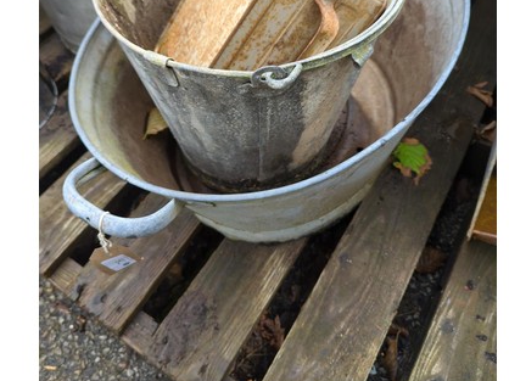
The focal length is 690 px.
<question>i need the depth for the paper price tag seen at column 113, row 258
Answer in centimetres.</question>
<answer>The camera is 73.0 cm from the paper price tag seen at column 113, row 258.</answer>
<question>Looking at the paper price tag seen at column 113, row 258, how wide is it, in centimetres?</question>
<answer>roughly 3.0 cm</answer>
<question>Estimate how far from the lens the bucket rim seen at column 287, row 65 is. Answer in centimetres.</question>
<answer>66.1 cm or so.</answer>
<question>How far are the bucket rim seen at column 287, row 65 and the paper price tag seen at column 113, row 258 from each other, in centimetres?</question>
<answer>Approximately 28.0 cm.</answer>
